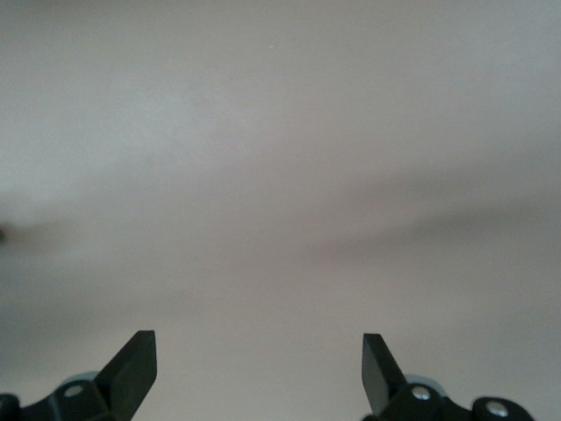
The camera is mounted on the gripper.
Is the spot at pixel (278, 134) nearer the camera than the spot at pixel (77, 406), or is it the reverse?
the spot at pixel (77, 406)
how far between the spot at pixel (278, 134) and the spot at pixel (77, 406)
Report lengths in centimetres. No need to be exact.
40 cm
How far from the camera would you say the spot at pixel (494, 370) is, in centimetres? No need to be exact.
51 cm
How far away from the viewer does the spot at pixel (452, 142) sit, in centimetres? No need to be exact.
44 cm
